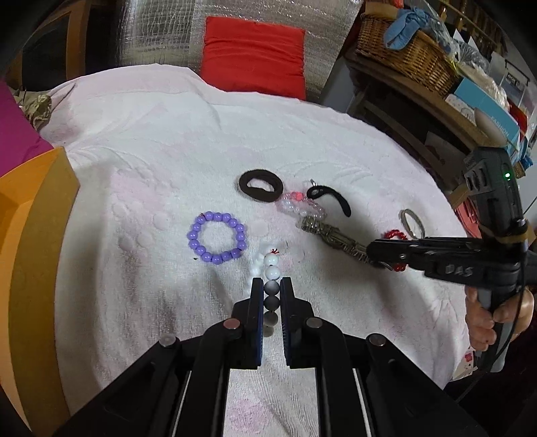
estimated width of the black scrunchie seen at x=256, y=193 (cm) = 4.9
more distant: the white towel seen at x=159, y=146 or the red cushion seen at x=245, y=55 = red cushion
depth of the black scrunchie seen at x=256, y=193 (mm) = 218
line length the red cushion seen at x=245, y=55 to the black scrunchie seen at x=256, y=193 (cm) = 64.2
